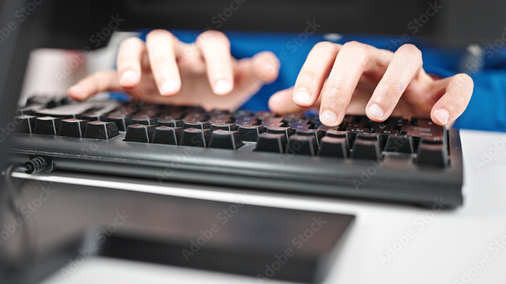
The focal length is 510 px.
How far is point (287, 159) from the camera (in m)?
0.33
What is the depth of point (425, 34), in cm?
48.5
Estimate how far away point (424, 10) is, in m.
0.48
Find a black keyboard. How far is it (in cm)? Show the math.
Position in the image: (248, 150)
Endpoints: (18, 129), (461, 168)
Apparent span = sqrt((461 - 18)**2 + (168 - 129)**2) = 445 px
Physical span ~ 30.0 cm
Distance = focal length * physical span / apparent span = 510 * 30.0 / 445 = 34.4 cm
